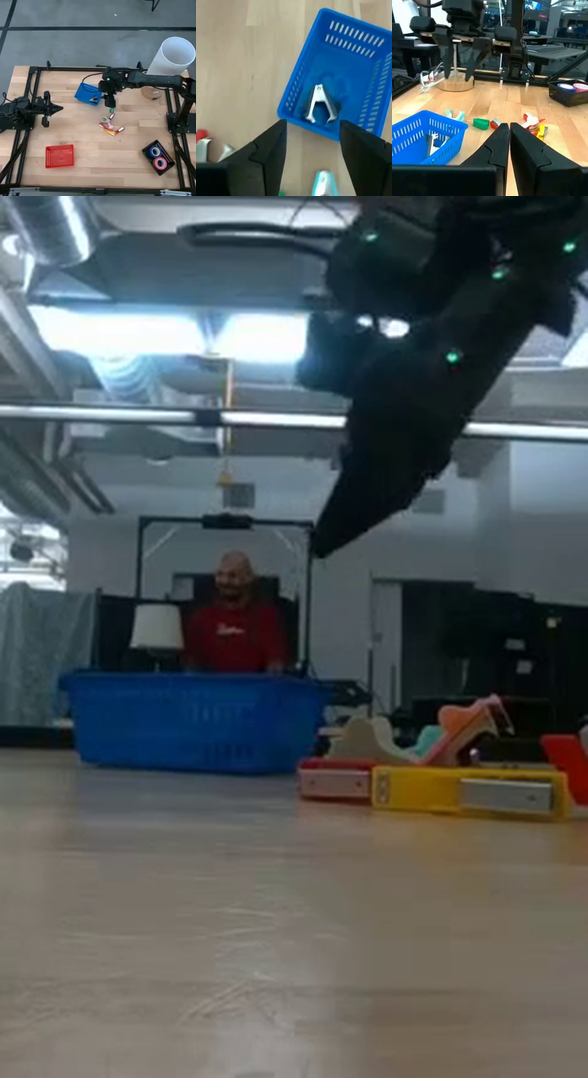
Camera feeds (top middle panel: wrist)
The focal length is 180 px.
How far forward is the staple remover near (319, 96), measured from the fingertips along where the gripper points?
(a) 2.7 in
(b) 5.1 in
b
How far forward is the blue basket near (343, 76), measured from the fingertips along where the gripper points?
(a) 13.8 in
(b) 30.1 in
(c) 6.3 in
c
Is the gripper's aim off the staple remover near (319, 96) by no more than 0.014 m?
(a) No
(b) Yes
a
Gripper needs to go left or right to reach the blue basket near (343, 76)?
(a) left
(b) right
b
